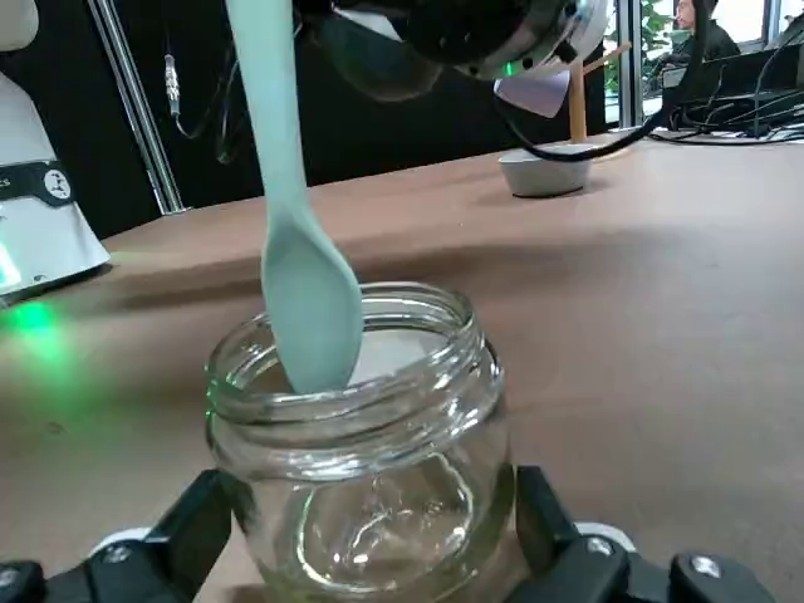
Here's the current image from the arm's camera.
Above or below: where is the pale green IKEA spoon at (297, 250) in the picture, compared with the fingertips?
above

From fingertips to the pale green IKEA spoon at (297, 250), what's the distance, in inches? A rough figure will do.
3

